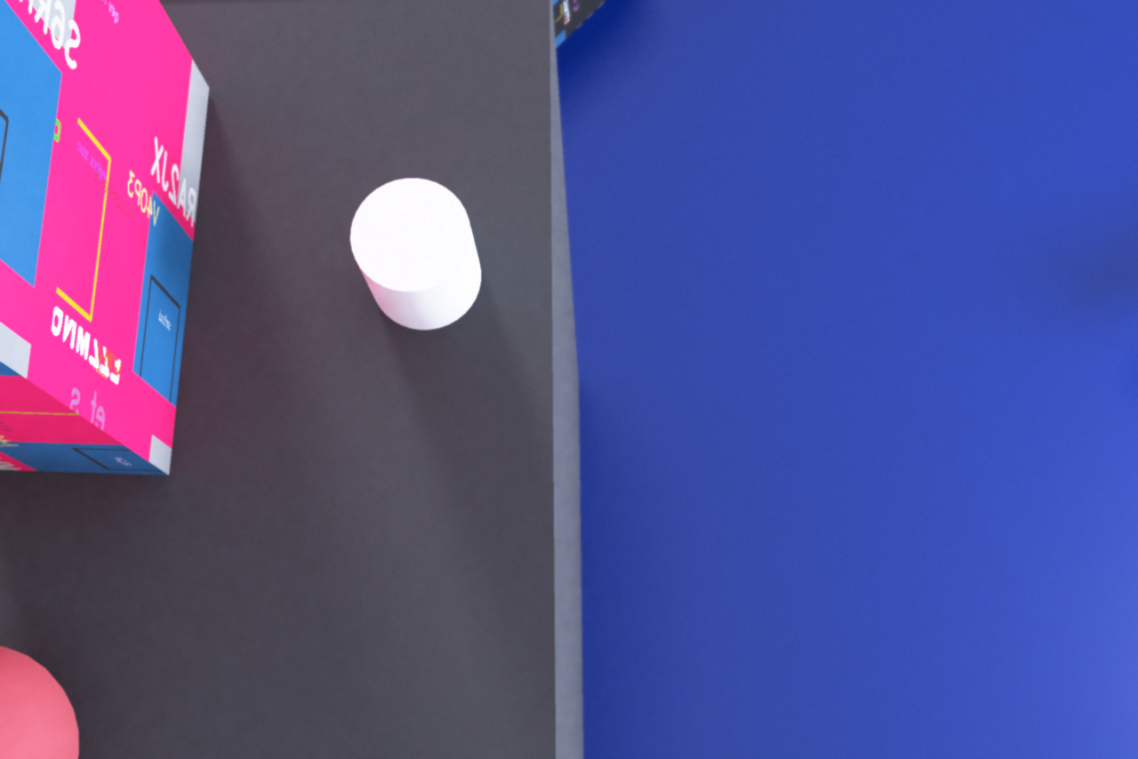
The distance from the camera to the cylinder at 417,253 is 0.30 m.
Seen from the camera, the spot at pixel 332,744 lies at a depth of 0.30 m.
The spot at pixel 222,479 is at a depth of 0.31 m.
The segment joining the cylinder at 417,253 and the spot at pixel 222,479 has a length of 0.06 m.
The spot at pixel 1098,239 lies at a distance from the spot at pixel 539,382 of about 0.50 m.
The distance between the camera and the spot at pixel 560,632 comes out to 0.35 m.
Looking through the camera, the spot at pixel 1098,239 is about 0.73 m away.
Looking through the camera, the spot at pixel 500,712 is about 0.30 m away.
